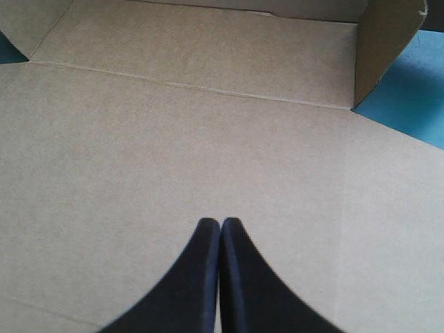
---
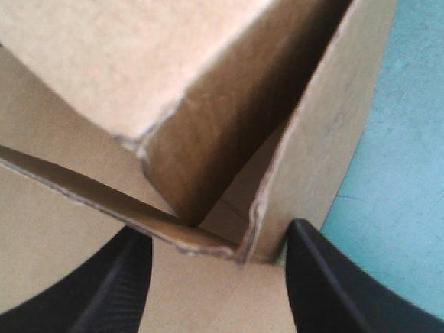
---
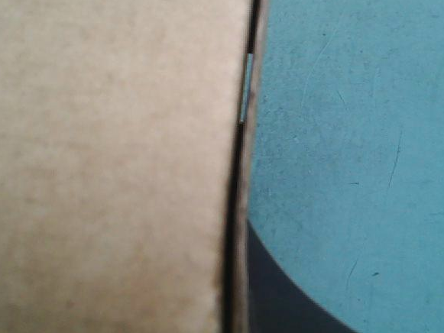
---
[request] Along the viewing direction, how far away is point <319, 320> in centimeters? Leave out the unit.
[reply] 7.1
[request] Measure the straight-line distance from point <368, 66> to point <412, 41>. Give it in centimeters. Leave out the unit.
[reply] 4.2
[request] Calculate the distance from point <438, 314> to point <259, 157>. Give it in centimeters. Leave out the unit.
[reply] 13.8
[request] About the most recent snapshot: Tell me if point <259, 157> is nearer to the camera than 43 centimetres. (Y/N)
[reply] Y
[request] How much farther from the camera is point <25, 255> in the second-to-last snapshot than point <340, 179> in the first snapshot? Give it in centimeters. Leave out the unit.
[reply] 4.3
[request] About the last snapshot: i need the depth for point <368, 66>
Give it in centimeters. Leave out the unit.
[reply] 28.3
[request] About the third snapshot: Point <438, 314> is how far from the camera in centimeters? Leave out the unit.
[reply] 22.4
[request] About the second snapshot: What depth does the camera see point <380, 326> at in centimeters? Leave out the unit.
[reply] 6.8
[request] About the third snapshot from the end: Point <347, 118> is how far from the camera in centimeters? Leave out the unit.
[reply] 28.9
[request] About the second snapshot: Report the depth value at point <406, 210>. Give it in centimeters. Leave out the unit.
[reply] 23.5
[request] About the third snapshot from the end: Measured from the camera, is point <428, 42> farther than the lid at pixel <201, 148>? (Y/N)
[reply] Y
